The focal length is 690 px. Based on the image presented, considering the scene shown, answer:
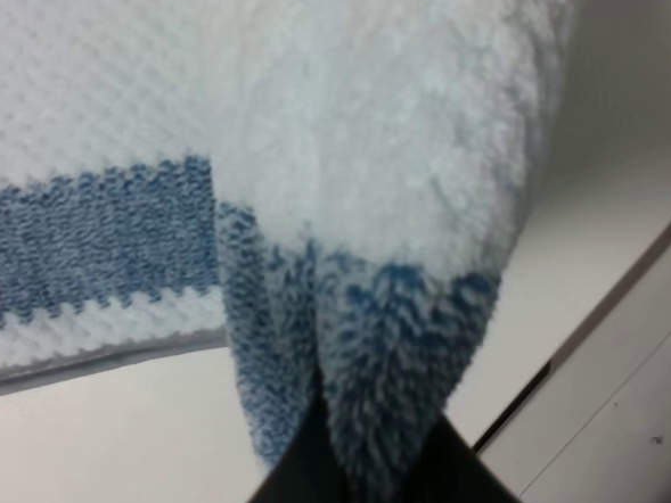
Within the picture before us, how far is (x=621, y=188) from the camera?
0.229m

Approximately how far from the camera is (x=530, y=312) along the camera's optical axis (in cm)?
23.9

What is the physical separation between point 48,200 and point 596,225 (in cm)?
17.5

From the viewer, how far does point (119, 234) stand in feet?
0.714

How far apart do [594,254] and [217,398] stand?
5.54 inches

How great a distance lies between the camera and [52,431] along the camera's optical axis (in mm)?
256

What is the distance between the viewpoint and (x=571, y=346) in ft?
0.795

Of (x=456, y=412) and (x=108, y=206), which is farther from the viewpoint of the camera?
(x=456, y=412)

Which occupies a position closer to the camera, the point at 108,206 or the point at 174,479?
the point at 108,206

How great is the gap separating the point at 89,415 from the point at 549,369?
166 mm

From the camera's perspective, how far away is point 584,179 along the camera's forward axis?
229 millimetres

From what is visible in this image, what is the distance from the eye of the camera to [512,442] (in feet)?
0.877

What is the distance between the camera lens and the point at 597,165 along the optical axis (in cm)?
22.8

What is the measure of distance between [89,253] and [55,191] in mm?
21

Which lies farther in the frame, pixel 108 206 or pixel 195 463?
pixel 195 463

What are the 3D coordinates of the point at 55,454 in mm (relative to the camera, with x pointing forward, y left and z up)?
(258, 103, -75)

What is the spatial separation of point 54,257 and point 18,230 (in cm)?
1.3

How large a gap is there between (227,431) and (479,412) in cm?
9.1

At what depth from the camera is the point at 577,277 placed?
0.775ft

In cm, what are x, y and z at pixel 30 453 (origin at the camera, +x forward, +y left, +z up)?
(25.9, 11.3, -7.5)

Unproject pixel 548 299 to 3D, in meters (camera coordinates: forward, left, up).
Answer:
(0.238, -0.073, -0.017)
